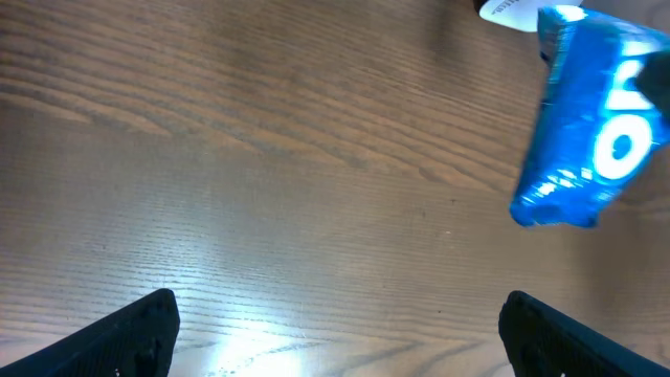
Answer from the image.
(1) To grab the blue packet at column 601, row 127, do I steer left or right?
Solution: right
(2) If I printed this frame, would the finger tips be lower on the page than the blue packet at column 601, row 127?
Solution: yes
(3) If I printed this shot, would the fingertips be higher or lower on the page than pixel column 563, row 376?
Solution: higher
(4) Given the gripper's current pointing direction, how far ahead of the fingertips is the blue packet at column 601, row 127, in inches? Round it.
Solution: roughly 3 inches
